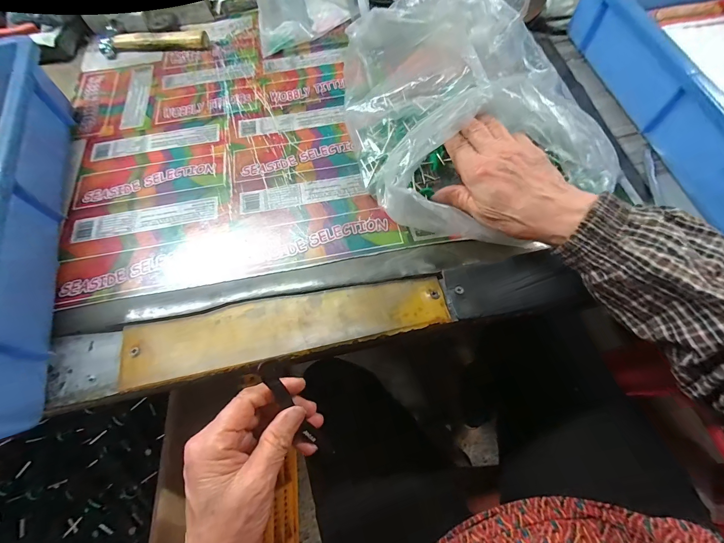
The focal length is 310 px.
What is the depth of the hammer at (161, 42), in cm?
46.1
